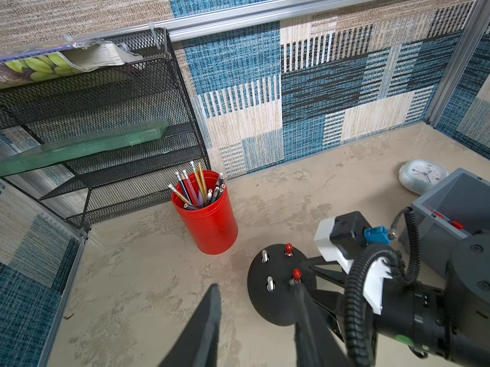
| side shift to align with the red cup | Left by 9 centimetres |
| fingertips to the red cup along approach axis | 26 centimetres |
